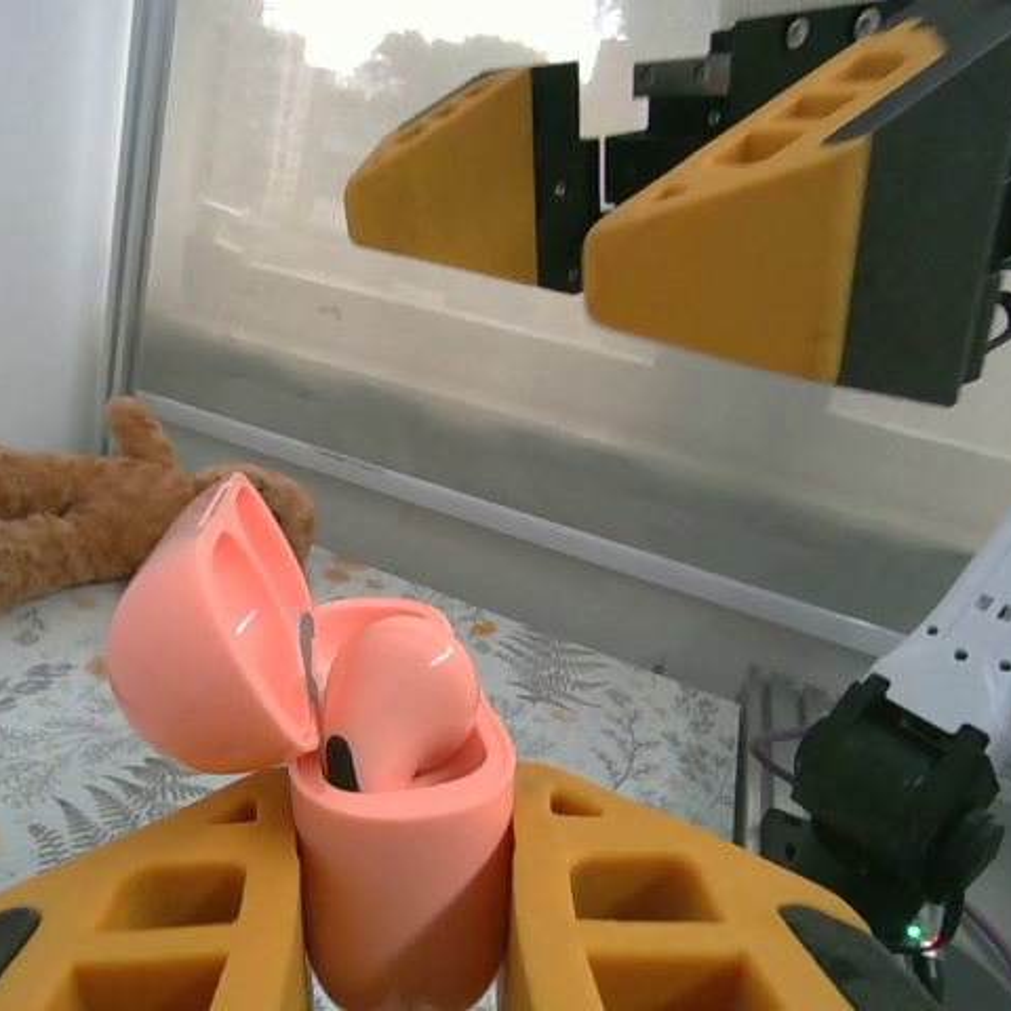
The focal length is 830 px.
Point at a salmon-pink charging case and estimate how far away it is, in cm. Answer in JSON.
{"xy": [405, 868], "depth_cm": 6.8}
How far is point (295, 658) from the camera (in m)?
0.09
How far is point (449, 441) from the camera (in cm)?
88.8
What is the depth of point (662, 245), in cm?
12.3
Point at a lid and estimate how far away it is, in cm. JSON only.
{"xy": [213, 620], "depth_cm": 6.7}
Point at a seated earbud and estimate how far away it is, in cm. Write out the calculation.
Location: (405, 694)
Edges: (323, 703), (479, 703)
Span in the image = 479 − 323 = 156 px
Physical span ≈ 1.5 cm
Distance from the camera = focal length × physical span ÷ span in the image = 830 × 1.5 ÷ 156 = 8.0 cm
